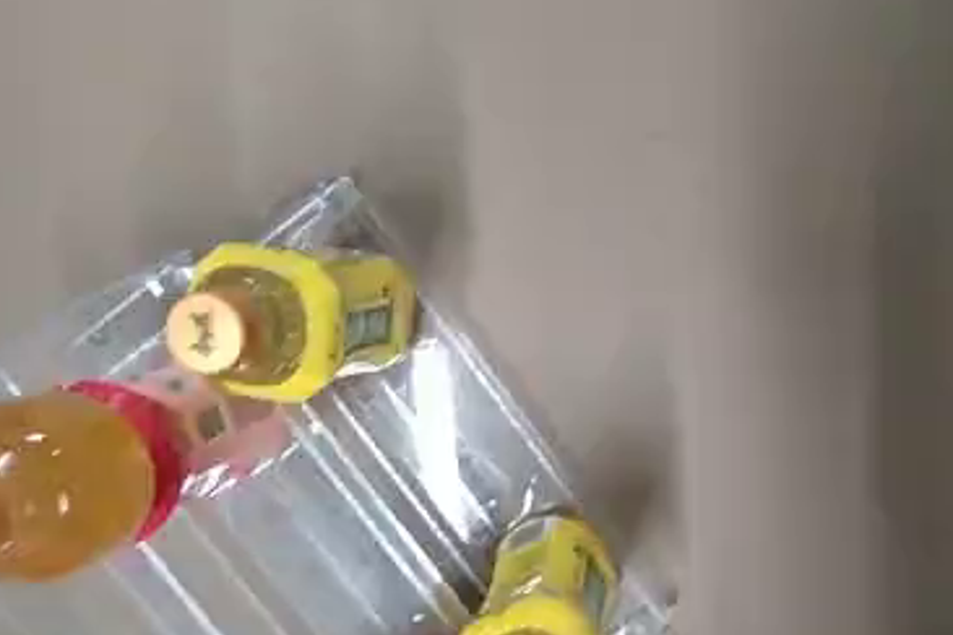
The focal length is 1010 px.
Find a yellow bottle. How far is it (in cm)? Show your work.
Location: (269, 321)
Edge pixels: (284, 398), (296, 250)
Size in the image = √((296 − 284)² + (398 − 250)²) = 148 px
Real size ≈ 5.9 cm
Distance from the camera = focal length × real size ÷ size in the image = 1010 × 5.9 ÷ 148 = 40.3 cm
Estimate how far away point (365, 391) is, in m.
0.579
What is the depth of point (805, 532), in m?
0.594
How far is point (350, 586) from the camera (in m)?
0.603
